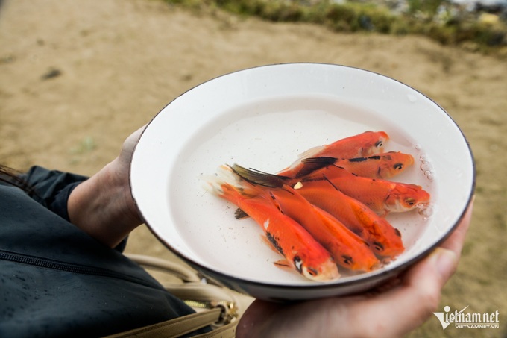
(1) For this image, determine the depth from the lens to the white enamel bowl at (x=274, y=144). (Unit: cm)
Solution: 54.3 centimeters
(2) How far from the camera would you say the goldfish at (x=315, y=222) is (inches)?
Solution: 18.7 inches
